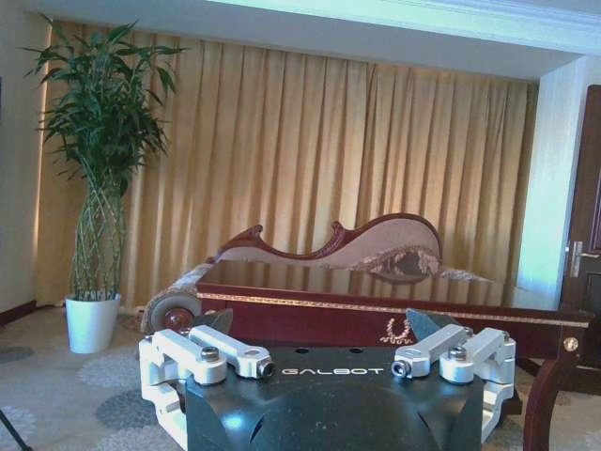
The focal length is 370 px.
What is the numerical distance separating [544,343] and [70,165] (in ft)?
10.877

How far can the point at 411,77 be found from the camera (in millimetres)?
3230

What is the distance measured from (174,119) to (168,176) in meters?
0.468

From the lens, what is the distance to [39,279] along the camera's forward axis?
301.7 centimetres

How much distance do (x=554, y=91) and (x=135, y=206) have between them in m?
3.387

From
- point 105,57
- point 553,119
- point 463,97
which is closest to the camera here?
point 105,57

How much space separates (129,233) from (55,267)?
0.662m

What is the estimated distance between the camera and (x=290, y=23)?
2.494 meters

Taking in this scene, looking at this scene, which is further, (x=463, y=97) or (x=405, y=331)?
(x=463, y=97)

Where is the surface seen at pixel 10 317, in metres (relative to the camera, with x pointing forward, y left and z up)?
(2.740, 2.175, -0.648)

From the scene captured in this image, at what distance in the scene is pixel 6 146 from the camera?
8.436 feet

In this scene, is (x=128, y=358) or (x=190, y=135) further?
(x=190, y=135)

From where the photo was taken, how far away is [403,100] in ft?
10.613

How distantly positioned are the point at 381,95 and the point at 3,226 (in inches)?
122.49

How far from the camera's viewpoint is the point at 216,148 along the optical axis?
3.106 m

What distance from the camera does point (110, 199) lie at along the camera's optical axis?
241.4 centimetres

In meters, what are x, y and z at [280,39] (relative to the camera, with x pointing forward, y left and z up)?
(2.807, 0.166, 1.452)

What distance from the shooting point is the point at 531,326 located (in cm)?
110.7

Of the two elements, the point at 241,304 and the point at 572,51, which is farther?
the point at 572,51

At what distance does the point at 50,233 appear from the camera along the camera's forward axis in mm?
2998

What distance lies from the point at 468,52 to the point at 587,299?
1891 millimetres

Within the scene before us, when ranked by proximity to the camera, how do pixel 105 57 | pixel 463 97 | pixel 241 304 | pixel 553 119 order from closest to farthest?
pixel 241 304 < pixel 105 57 < pixel 553 119 < pixel 463 97

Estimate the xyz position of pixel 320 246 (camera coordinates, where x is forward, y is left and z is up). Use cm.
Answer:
(322.3, -16.2, -14.2)
